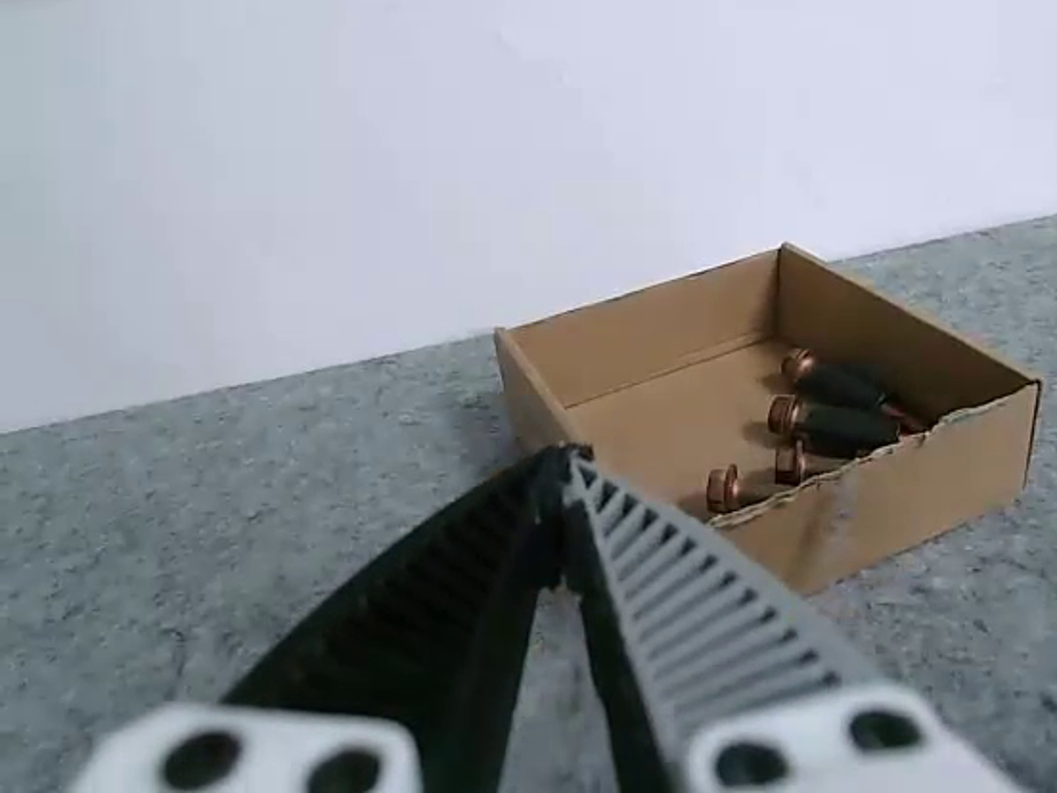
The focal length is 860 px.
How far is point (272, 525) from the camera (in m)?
0.35
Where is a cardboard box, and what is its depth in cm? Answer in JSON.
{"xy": [661, 376], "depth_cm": 41.5}
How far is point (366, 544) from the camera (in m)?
0.34
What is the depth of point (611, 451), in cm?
36.7
